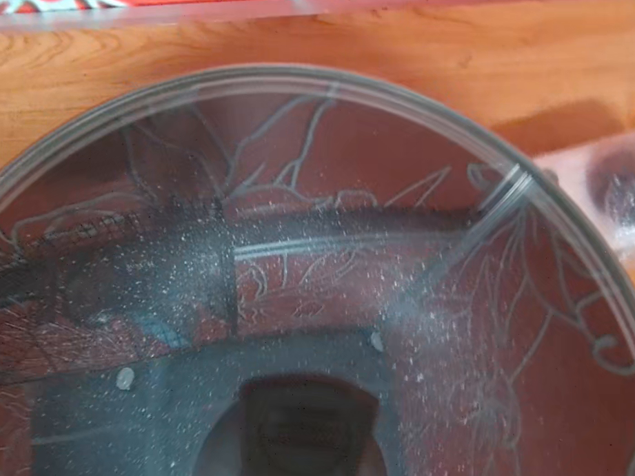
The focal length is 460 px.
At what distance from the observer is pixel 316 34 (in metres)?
0.32

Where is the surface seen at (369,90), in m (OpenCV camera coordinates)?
(0.023, -0.062, 0.223)

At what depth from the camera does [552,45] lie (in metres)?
0.33

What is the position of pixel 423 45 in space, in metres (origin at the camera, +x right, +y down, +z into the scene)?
(0.069, -0.116, 0.323)

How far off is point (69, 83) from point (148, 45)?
54 millimetres

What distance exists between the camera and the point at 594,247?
0.20 meters

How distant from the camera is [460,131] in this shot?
0.21 meters

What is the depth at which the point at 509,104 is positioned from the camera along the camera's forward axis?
1.040ft

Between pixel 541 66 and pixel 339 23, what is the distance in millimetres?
137

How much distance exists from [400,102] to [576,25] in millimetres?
196

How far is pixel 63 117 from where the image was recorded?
28.4 cm

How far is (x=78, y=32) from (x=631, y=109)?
1.189ft

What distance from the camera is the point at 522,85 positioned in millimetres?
322

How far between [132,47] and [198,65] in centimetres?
4.3

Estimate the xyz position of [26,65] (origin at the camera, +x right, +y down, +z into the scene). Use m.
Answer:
(-0.180, -0.098, 0.291)

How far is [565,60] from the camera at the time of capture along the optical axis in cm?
33.1

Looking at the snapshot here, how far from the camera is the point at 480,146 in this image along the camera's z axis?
8.38 inches
